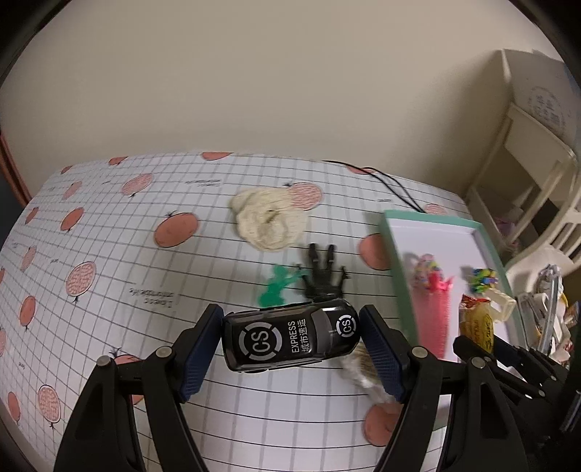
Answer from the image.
From the camera's point of view, is the black toy car at column 291, row 338 more than 200 millimetres away? (Y/N)
N.
Checking: how far is the black hand-shaped toy at column 323, row 276 from my camera right now (millimeters)?
242 millimetres.
What depth does the camera see the tray at column 396, row 276 at (millimeters)?
255 millimetres.
How far back from the lens is the spot at column 368, row 109 (millimeters)?
365 millimetres.
Which is closest to the camera between the spot at column 207, row 292 and the spot at column 200, row 89?
The spot at column 207, row 292.
I'd like to know the distance between the black hand-shaped toy at column 323, row 276 and the black toy car at column 291, row 338. Use millimeters.
155 millimetres.
Depth estimate for the spot at column 230, row 272, please. Use millimeters.
259 millimetres.
Distance of the spot at column 244, row 118 from the lens (millimeters)?
409 millimetres.
